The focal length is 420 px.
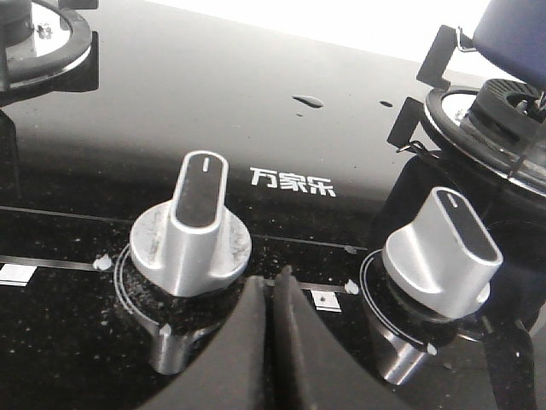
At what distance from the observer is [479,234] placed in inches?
6.13

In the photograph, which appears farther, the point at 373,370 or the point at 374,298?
the point at 374,298

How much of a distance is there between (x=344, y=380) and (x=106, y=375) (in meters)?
0.09

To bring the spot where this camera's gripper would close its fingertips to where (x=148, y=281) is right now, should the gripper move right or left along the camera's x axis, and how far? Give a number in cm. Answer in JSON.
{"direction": "left", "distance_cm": 4.5}

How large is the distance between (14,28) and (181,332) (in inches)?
9.39

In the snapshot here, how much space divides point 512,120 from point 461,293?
0.702 ft

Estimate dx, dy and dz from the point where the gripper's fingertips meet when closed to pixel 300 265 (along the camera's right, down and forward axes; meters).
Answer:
(0.012, 0.001, 0.066)

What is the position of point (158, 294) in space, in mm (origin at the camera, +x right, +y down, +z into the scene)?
(-41, 38, 151)

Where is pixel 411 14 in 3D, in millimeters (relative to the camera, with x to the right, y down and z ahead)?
(179, -225, 550)

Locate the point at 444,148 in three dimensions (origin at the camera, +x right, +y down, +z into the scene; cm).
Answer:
(12.7, -2.9, 31.3)

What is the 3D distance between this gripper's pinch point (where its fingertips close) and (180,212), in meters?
0.04

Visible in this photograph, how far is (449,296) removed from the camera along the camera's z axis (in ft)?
0.51

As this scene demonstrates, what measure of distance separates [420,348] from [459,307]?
0.88 inches

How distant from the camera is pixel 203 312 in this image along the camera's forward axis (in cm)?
15.2

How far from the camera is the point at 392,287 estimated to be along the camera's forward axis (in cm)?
17.4

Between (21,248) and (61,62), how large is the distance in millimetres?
154

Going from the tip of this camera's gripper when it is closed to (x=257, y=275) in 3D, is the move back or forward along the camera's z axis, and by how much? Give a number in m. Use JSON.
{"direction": "forward", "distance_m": 0.056}

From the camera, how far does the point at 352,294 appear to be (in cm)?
17.7

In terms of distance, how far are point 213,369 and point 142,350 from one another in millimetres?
75

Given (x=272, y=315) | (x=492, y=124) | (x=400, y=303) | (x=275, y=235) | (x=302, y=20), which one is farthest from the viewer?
(x=302, y=20)

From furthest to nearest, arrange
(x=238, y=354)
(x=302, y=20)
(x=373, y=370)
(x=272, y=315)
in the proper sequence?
(x=302, y=20) → (x=373, y=370) → (x=272, y=315) → (x=238, y=354)

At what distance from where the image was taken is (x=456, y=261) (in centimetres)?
14.9

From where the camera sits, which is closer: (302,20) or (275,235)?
(275,235)

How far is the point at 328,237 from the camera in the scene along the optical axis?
0.662 ft

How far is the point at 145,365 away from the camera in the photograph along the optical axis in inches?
5.21

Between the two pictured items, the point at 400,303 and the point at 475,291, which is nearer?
the point at 475,291

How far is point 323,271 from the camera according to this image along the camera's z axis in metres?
0.18
